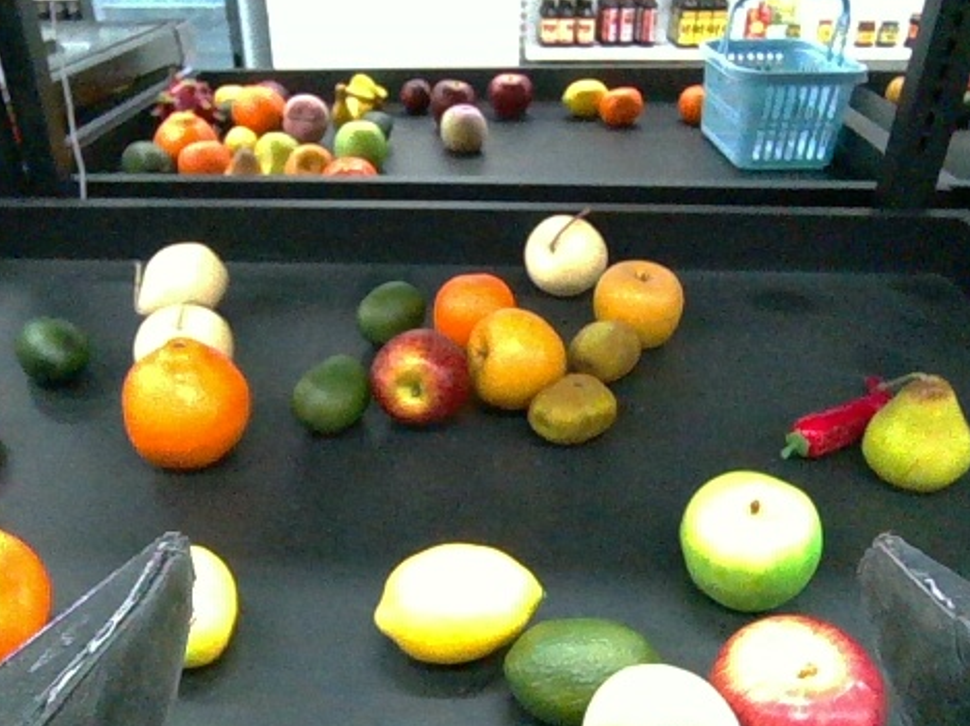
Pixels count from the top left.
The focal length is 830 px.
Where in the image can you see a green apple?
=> x=751, y=538
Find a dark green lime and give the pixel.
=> x=576, y=669
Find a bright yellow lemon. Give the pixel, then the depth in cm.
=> x=458, y=605, 48.6 cm
